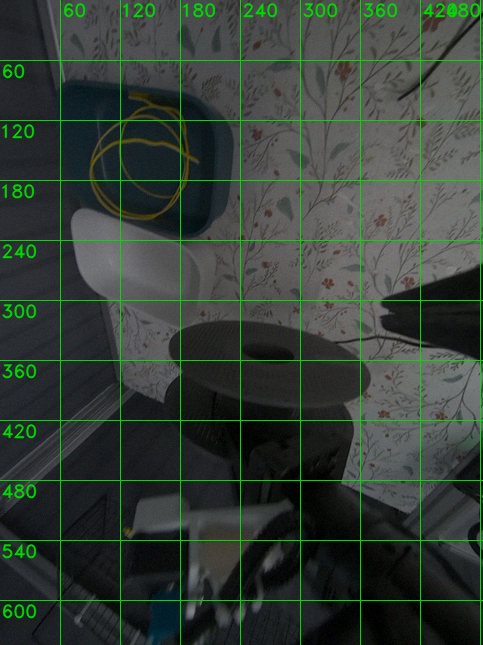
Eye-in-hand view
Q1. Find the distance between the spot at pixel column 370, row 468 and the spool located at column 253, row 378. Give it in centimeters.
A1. It's about 47.1 centimetres.

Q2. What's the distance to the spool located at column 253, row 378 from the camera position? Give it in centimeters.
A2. Roughly 24.7 centimetres from the viewpoint.

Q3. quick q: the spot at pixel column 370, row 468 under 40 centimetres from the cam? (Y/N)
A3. N.

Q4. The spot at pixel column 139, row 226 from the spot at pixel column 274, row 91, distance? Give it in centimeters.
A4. Estimated: 23.8 centimetres.

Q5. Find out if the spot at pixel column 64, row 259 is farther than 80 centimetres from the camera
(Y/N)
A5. N.

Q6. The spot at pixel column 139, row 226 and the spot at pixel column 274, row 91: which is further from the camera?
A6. That would be the spot at pixel column 139, row 226.

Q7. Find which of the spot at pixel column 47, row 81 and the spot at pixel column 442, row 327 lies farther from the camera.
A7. The farther one is the spot at pixel column 47, row 81.

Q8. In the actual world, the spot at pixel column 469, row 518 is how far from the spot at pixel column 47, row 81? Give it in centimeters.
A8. 102.2 centimetres or so.

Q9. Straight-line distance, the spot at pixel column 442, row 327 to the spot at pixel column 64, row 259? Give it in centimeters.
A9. It comes to 64.3 centimetres.

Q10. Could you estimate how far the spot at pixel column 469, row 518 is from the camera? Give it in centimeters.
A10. 54.1 centimetres from the camera.

